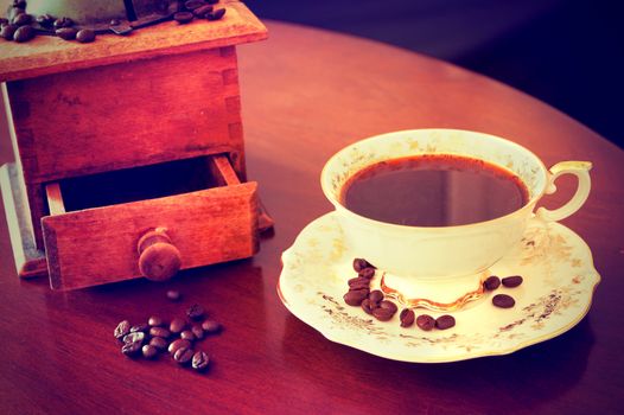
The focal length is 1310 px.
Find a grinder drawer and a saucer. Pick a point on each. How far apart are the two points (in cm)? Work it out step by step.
Grinder drawer: at (148, 227), depth ~ 62.0 cm
Saucer: at (475, 323), depth ~ 58.6 cm
Difference across the image ~ 15.6 cm
Depth difference = 62.0 - 58.6 = 3.4 cm
Distance = sqrt(difference across the image**2 + depth difference**2) = sqrt(15.6**2 + 3.4**2) = 16.0 cm
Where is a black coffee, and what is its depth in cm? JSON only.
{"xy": [433, 190], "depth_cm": 61.4}
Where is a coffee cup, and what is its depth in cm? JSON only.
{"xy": [446, 241], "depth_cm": 56.6}
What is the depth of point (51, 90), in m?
0.65
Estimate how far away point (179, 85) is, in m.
0.67
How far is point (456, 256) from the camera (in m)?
0.57
